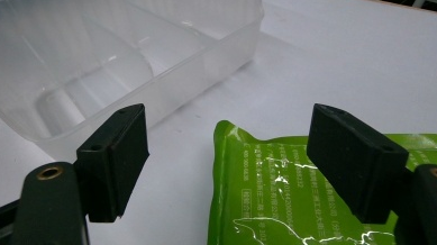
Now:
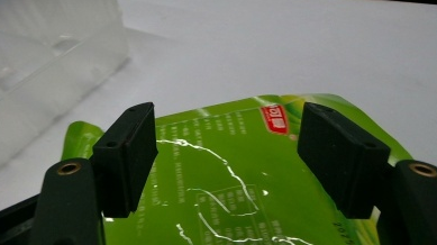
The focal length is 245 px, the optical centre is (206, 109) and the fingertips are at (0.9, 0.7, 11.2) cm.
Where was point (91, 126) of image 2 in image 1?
[235, 128]
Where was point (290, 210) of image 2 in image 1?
out of view
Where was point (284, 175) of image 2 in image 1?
out of view
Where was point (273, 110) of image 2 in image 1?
out of view
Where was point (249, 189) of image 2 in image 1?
out of view
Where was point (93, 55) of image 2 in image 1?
[230, 53]
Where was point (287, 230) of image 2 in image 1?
out of view
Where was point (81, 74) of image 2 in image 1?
[212, 70]
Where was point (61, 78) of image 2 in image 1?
[199, 70]
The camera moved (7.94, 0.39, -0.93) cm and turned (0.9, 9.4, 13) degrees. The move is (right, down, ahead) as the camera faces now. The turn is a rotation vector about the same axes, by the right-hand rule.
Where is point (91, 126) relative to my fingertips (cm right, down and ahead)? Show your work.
Same point in image 1: (235, 128)
Lens distortion: small
With the camera's turn undone = (235, 128) rotated by (-0.9, -9.4, -13) degrees = (199, 129)
Shift in x = 199 − 91 = 108 px
Pixels from centre = 199 − 206 = -7 px
Depth = (focal length × move right − pixels from centre × move ahead) / shift = (245 × 7.94 − (-7) × (-0.93)) / 108 = (1945.3 − 6.51) / 108 = 1938.79 / 108 = 18.0 cm
Right of the camera = (x − centre x) × depth / focal length = (91 − 206) × 18.0 / 245 = -8.4 cm
Down from the camera = (y − centre y) × depth / focal length = (126 − 109) × 18.0 / 245 = 1.2 cm
Offset = (right, down, depth) − fingertips = (-8.4, 1.2, 18.0) − (0.9, 0.7, 11.2) = (-9.3, 0.5, 6.8) cm
Would the fingertips close on that exact spot? no
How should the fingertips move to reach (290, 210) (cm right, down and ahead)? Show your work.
Same point in image 1: out of view, so can't triangulate
Depth ≈ 12.8 cm
Right of the camera = (x − centre x) × depth / focal length = (290 − 206) × 12.8 / 245 = 4.4 cm
Down from the camera = (y − centre y) × depth / focal length = (210 − 109) × 12.8 / 245 = 5.3 cm
Offset = (right, down, depth) − fingertips = (4.4, 5.3, 12.8) − (0.9, 0.7, 11.2) = (3.5, 4.6, 1.6) cm
Would the fingertips close on that exact spot? no
